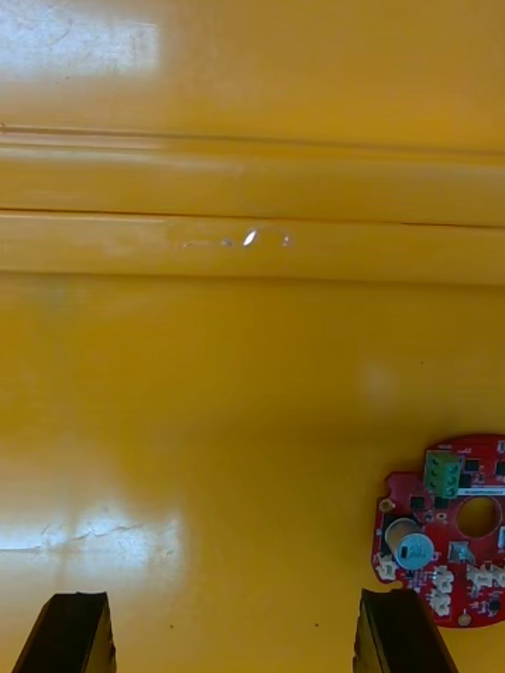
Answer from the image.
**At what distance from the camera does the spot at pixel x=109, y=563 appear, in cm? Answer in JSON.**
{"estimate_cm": 24.4}

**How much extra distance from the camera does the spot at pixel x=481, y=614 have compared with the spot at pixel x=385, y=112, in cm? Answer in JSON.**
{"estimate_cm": 5.4}

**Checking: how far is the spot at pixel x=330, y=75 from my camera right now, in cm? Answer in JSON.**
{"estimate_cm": 19.0}

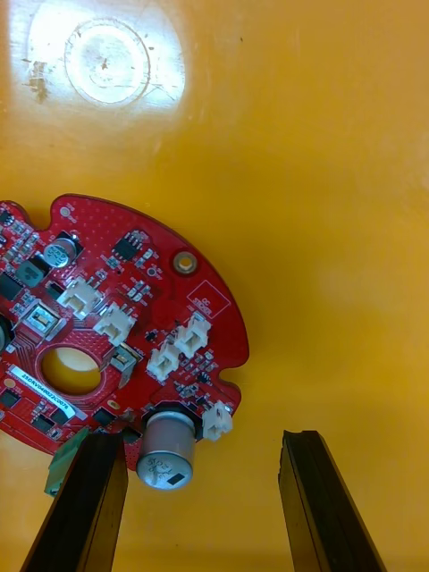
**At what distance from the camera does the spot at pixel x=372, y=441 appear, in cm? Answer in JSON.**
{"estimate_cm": 13.1}

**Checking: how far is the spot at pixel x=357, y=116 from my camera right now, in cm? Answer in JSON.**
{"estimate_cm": 9.5}

